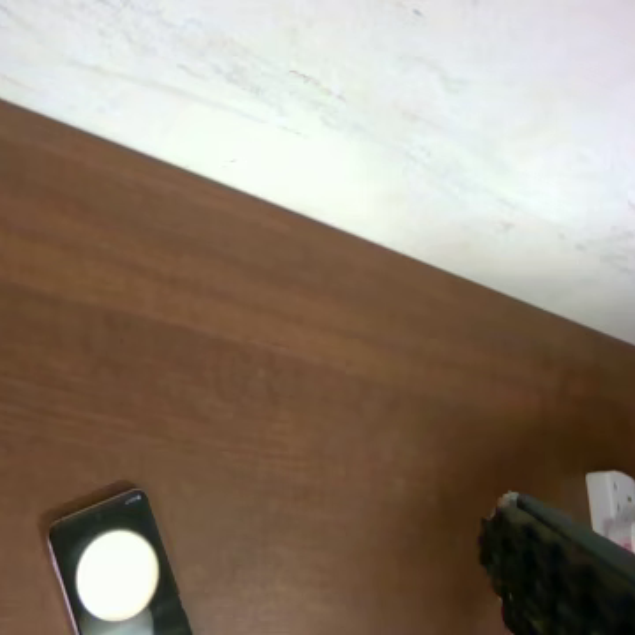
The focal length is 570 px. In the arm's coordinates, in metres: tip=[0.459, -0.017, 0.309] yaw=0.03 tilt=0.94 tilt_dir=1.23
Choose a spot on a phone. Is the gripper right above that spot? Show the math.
Phone: pixel (104, 540)
Going straight down, the gripper lands at: (5, 542)
Error right in the picture ≈ 0.063 m
Error up in the picture ≈ 0.003 m
Picture right, in the arm's axes = (cos(yaw), sin(yaw)) = (cos(0.03), sin(0.03)) = (1.000, 0.030)
Picture up, in the arm's axes = (-sin(yaw), cos(yaw)) = (-0.030, 1.000)
Move = error right · picture right + error up · picture up = 0.063 · (1.000, 0.030) + 0.003 · (-0.030, 1.000) = (0.063, 0.005) m
New position = tip + move = (0.459, -0.017) + (0.063, 0.005) = (0.522, -0.012) m
Distance to move = √(0.063² + 0.005²) = 0.063 m
Lined up (within 0.02 m)? 0.063 ≥ 0.02, so no
